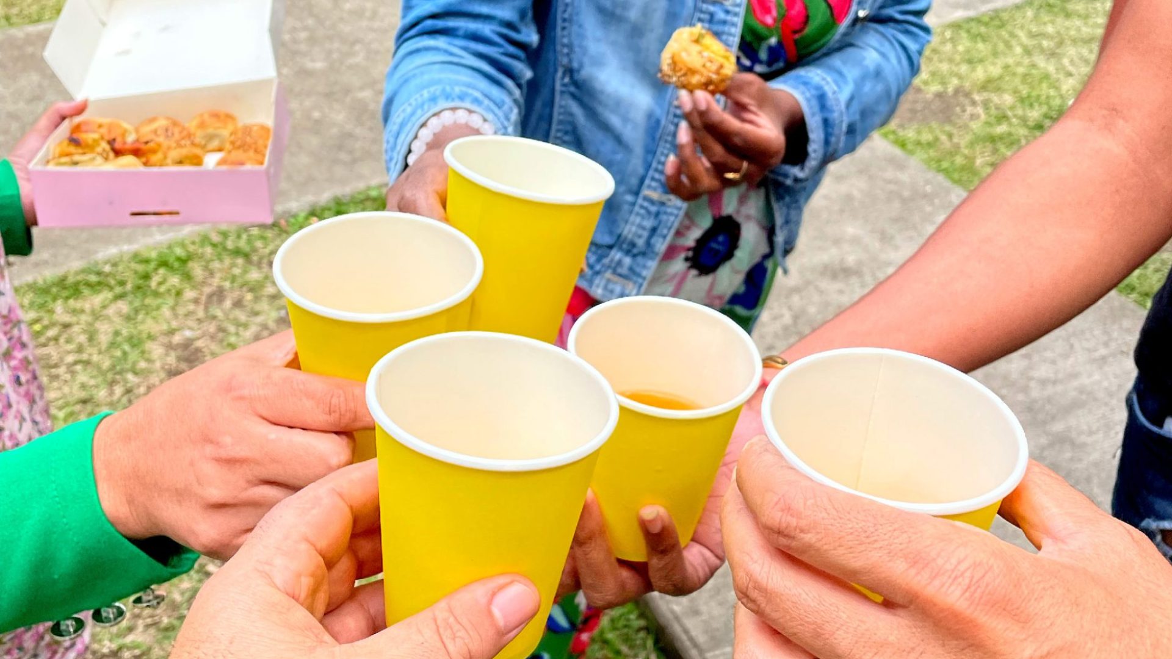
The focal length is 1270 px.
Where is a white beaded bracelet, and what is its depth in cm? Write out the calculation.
Location: (442, 123)
Edge pixels: (407, 154), (483, 115)
Size in the image = √((483 − 407)² + (154 − 115)²) = 85 px
Actual size ≈ 4.3 cm
Distance from the camera = focal length × actual size / size in the image = 1270 × 4.3 / 85 = 64.2 cm
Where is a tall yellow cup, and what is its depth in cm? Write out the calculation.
Location: (898, 433)
Edge pixels: (766, 390), (1025, 470)
Size in the image = √((1025 − 766)² + (470 − 390)²) = 271 px
Actual size ≈ 9.3 cm
Distance from the camera = focal length × actual size / size in the image = 1270 × 9.3 / 271 = 43.6 cm
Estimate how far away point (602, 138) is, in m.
0.696
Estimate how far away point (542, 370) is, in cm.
43.7
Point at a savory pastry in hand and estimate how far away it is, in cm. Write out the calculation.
Location: (696, 61)
Edge pixels: (663, 49), (735, 73)
Size in the image = √((735 − 663)² + (73 − 49)²) = 76 px
Actual size ≈ 3.9 cm
Distance from the camera = focal length × actual size / size in the image = 1270 × 3.9 / 76 = 65.2 cm
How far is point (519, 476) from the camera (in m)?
0.389
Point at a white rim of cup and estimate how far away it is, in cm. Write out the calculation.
Location: (894, 503)
Edge pixels: (765, 395), (1023, 473)
Size in the image = √((1023 − 765)² + (473 − 395)²) = 270 px
Actual size ≈ 8.5 cm
Distance from the camera = focal length × actual size / size in the image = 1270 × 8.5 / 270 = 40.0 cm
